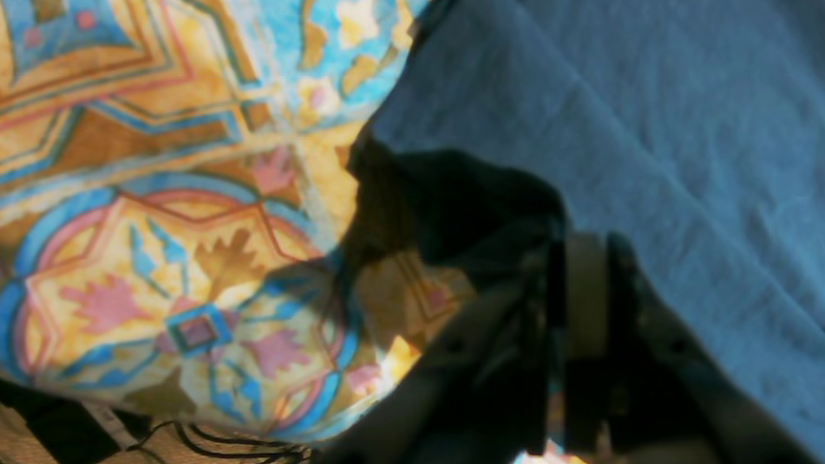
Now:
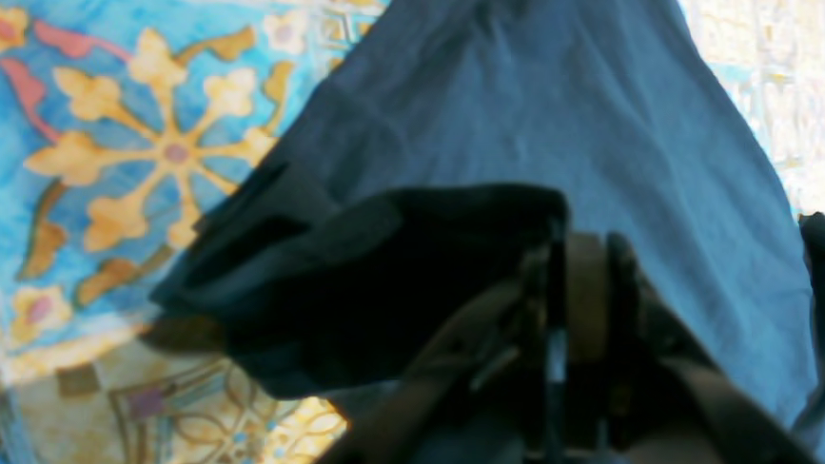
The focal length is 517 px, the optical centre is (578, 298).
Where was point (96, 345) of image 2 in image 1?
[357, 129]
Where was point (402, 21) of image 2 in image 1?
out of view
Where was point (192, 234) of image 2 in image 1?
[408, 38]
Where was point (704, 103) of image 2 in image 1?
out of view
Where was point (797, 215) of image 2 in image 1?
out of view
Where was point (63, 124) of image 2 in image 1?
out of view
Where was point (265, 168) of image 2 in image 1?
out of view
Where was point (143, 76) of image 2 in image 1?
out of view
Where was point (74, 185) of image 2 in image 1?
out of view
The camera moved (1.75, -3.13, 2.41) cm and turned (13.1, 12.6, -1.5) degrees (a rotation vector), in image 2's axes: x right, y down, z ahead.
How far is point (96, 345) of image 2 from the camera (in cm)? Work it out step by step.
Match in image 1: (357, 129)
Lens distortion: small
Corrected for the turn = (357, 129) rotated by (-13.1, -12.6, 1.5) degrees = (226, 233)
Disparity in x = 226 - 96 = 130 px
Pixels from centre = 226 - 578 = -352 px
Depth = (focal length * move right - pixels from centre * move ahead) / disparity = (517 * 1.75 - (-352) * 2.41) / 130 = (904.75 - (-848.32)) / 130 = 1753.07 / 130 = 13.5 cm
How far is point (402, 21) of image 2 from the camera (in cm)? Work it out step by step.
Match in image 1: out of view, so can't triangulate
Estimated depth ≈ 19.1 cm
